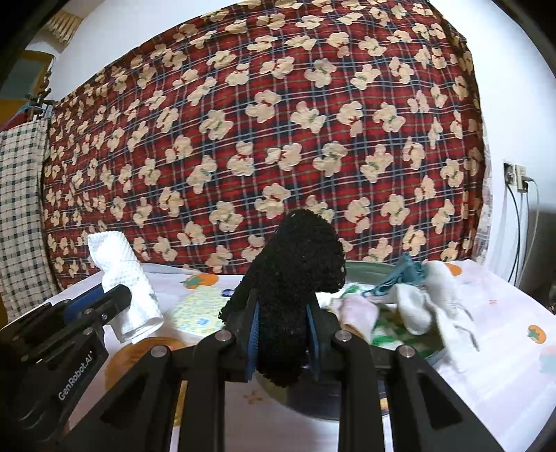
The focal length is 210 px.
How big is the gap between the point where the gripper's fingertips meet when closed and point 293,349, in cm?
3.9

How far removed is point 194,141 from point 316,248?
1.405 ft

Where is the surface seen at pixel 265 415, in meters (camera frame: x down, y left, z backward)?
(0.164, 0.014, -0.150)

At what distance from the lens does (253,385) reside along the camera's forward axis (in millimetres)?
188

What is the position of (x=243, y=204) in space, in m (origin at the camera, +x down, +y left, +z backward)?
(-0.075, 0.080, -0.446)

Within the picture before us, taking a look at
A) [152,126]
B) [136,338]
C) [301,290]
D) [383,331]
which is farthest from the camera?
[152,126]

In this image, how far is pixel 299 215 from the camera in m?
0.133

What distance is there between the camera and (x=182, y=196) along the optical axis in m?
0.450

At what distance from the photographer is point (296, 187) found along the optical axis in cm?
42.4

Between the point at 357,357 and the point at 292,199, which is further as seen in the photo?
the point at 292,199

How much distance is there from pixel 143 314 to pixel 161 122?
0.478 meters

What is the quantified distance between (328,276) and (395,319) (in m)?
0.173

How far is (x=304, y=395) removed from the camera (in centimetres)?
13.9

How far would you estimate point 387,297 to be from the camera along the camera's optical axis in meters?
0.219

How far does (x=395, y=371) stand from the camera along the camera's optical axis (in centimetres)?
5.9

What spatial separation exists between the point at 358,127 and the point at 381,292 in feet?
1.079

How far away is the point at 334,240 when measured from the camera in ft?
0.400

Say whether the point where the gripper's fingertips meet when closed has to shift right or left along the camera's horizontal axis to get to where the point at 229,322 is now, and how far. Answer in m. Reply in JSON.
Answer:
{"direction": "left", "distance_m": 0.025}

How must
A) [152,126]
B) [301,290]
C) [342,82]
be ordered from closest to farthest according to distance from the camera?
[301,290] < [342,82] < [152,126]

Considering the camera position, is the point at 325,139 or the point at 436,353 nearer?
the point at 436,353

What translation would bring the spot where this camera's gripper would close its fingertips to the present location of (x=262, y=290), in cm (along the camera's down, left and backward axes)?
(-1.0, 1.1, 2.0)

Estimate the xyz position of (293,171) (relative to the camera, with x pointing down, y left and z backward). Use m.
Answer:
(-0.137, -0.026, -0.416)

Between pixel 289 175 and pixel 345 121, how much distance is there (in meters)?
0.163

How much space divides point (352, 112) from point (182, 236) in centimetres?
47.6

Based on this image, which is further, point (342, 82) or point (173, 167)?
point (173, 167)

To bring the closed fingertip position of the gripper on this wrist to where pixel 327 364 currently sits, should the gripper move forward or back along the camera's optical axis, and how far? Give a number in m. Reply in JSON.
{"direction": "back", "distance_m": 0.063}

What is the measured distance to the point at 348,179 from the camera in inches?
16.58
